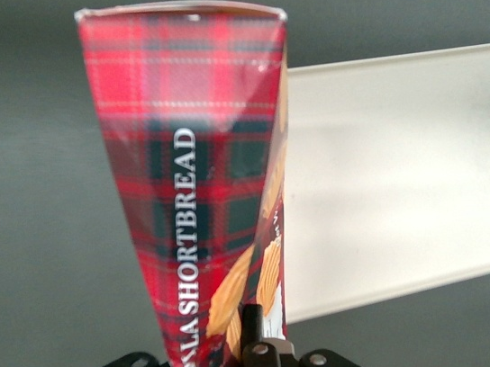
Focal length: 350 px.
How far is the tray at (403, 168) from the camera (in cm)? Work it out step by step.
True span ≈ 28.3 cm
Opposite edges: (397, 56), (426, 289)
Span in pixels = √((426 - 397)² + (289 - 56)²) = 235 px
Distance from the camera = focal length × true span / span in pixels = 350 × 28.3 / 235 = 42.1 cm
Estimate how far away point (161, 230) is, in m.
0.076
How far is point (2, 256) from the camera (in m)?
0.341
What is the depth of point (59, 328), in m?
0.360
